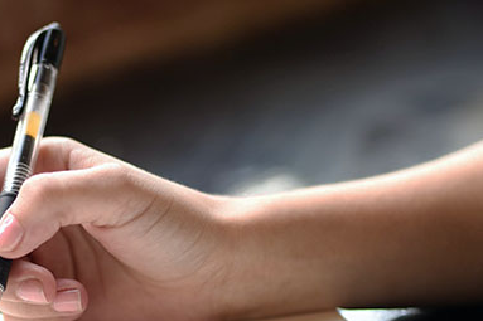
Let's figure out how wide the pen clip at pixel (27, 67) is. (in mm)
About 5 millimetres

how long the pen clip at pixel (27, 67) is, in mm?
About 44 millimetres

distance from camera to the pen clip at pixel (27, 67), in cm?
About 59.6 centimetres

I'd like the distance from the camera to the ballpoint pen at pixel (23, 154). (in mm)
About 580 millimetres

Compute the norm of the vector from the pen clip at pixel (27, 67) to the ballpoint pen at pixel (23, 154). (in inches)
About 1.7 inches

